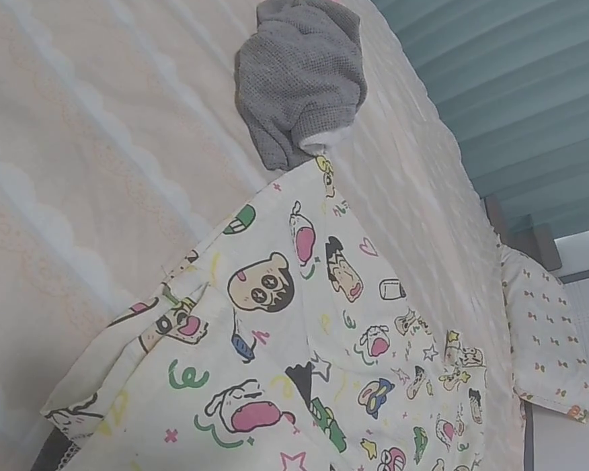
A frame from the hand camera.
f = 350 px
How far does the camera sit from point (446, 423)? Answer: 40.4 centimetres
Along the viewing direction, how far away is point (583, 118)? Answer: 124.8 centimetres
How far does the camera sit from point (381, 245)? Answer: 42.0 centimetres
